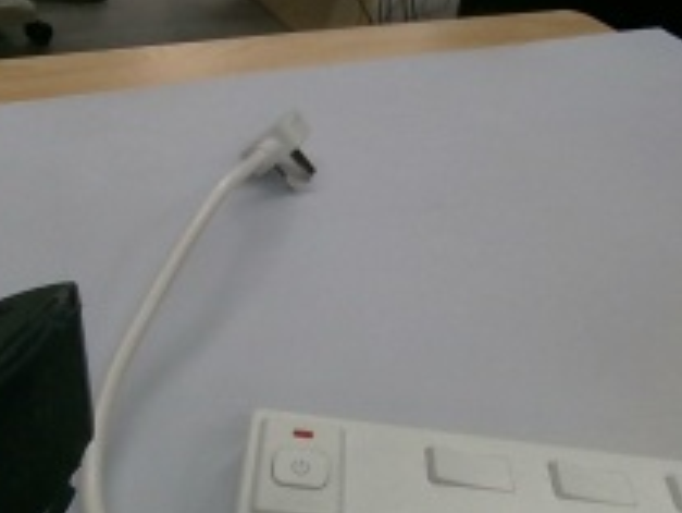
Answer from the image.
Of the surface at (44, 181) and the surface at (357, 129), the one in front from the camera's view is the surface at (44, 181).
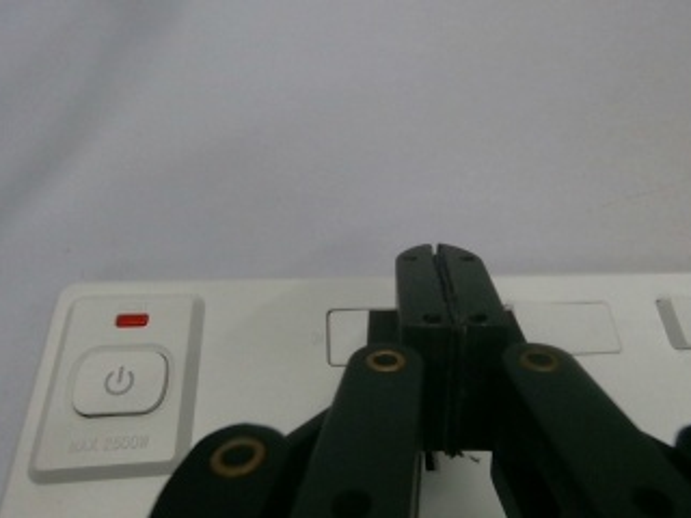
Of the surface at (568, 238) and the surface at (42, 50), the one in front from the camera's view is the surface at (568, 238).
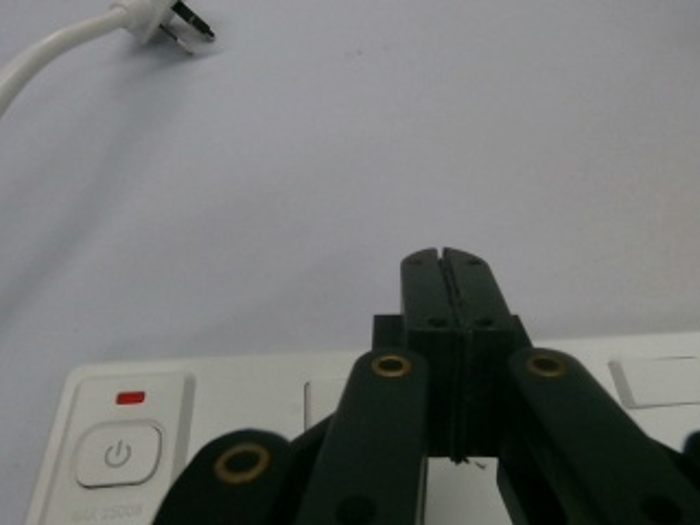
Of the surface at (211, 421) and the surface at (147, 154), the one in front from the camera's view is the surface at (211, 421).
